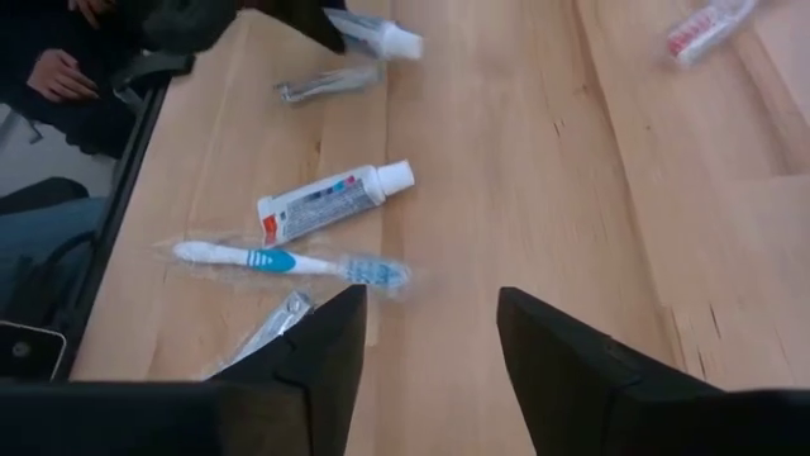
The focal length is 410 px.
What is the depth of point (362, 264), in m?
0.217
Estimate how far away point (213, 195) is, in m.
0.285
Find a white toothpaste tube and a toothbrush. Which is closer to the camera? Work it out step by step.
White toothpaste tube: at (296, 213), depth ≈ 25.0 cm
Toothbrush: at (372, 271), depth ≈ 21.5 cm
Compare the depths: 21.5 < 25.0
Closer to the camera: toothbrush
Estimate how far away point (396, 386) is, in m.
0.204
